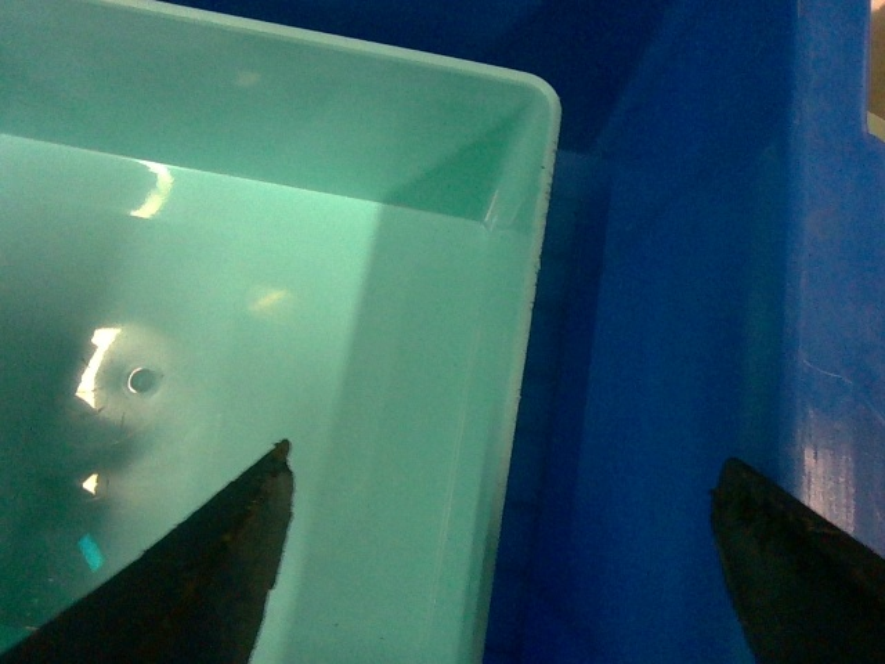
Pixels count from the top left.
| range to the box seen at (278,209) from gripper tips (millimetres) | 188 |
